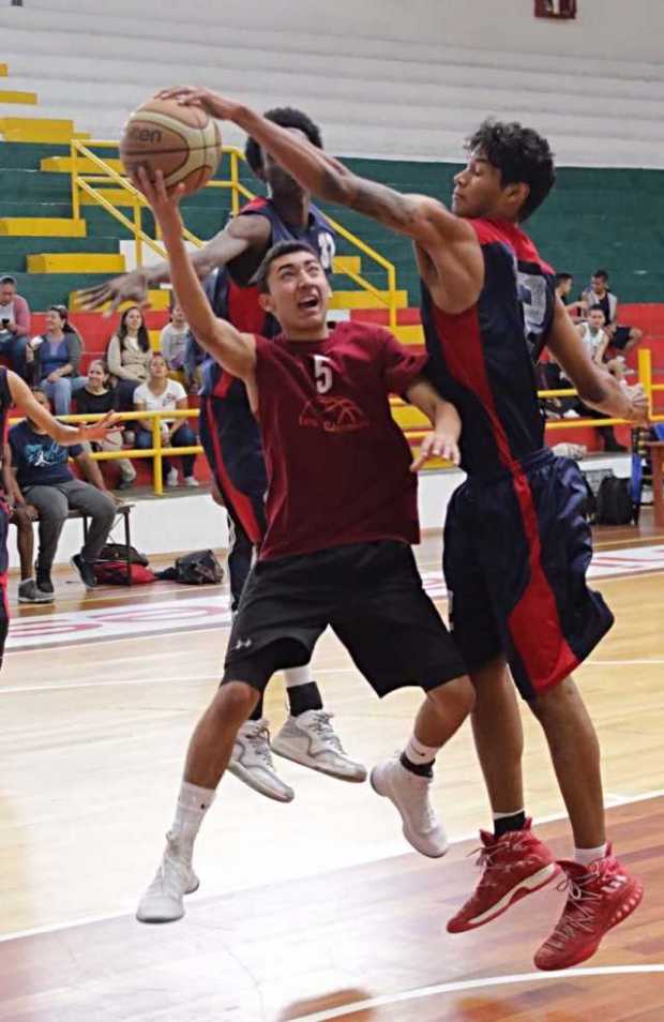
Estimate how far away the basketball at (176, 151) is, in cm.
384.6
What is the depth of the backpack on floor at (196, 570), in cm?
1198.4
